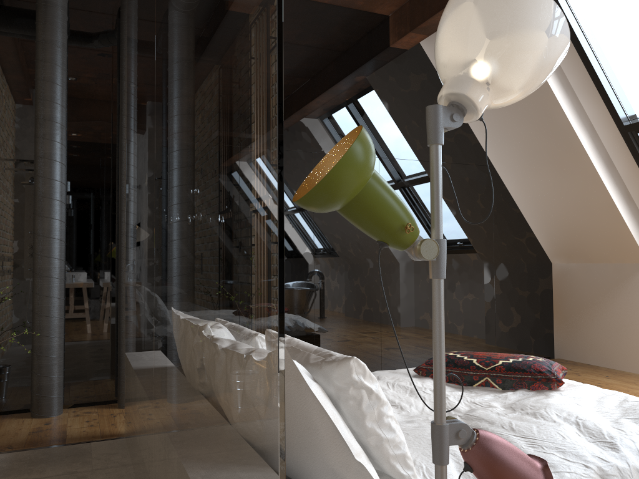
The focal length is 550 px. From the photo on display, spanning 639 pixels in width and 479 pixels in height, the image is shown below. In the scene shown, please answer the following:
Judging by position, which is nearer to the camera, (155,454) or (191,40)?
(191,40)

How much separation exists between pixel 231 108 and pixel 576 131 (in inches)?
171

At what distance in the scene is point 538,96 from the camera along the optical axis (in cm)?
471

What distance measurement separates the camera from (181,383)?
1.51 meters

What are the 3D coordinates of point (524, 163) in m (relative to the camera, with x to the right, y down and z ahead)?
(1.97, -0.73, 5.31)

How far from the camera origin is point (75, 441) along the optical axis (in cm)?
322

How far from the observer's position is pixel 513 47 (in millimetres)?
1011

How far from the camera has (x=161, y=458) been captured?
1853 mm

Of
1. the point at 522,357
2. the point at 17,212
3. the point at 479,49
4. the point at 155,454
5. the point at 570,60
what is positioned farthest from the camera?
the point at 570,60

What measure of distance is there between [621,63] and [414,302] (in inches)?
102

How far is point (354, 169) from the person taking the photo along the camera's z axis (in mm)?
910

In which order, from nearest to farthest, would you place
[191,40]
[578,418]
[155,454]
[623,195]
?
[191,40] < [155,454] < [578,418] < [623,195]

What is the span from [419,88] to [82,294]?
3533 millimetres

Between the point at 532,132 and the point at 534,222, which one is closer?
the point at 532,132

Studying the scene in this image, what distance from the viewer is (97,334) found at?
13.5 ft

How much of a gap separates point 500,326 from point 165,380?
4506 millimetres

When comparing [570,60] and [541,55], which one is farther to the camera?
[570,60]

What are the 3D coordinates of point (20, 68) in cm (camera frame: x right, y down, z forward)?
(-215, -123, 398)

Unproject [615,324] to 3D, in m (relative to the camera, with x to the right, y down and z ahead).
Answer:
(2.79, 0.80, 5.22)

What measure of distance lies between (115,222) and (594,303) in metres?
4.49

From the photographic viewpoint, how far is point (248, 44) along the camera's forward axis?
3.05ft

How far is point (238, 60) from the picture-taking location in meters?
0.99

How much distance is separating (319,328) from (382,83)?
234cm
